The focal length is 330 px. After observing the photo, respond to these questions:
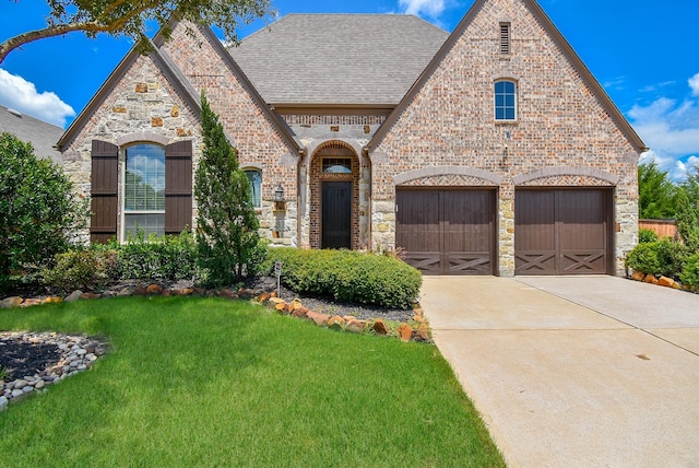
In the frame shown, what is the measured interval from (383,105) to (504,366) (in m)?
8.69

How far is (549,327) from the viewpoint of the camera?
5.06 meters

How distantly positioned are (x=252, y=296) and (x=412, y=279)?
286cm

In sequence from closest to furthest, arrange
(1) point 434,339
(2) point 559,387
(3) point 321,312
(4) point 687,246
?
(2) point 559,387 < (1) point 434,339 < (3) point 321,312 < (4) point 687,246

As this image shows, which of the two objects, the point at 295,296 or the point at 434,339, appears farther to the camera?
the point at 295,296

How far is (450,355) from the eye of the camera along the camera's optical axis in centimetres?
399

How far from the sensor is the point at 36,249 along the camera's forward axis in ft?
19.6

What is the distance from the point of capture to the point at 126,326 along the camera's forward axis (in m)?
4.51

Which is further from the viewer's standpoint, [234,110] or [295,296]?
[234,110]

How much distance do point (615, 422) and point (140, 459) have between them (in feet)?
11.8

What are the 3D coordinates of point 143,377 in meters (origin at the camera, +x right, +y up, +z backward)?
(-1.97, -1.37, -3.15)

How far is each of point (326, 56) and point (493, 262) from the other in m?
9.35

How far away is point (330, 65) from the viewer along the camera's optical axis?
1184 cm

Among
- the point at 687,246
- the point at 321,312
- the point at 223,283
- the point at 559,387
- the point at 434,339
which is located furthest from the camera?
the point at 687,246

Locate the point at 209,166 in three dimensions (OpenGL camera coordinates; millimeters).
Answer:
(-2606, 1247, -6125)

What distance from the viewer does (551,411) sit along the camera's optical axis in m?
2.88

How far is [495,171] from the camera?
965 cm

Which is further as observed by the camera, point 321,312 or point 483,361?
point 321,312

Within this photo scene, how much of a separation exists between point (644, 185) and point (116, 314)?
26.7 meters

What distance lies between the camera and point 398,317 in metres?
5.25

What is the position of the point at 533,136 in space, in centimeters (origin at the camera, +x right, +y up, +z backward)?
(536, 285, -961)

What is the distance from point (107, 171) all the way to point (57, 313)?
215 inches

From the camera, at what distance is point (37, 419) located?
2.54 m
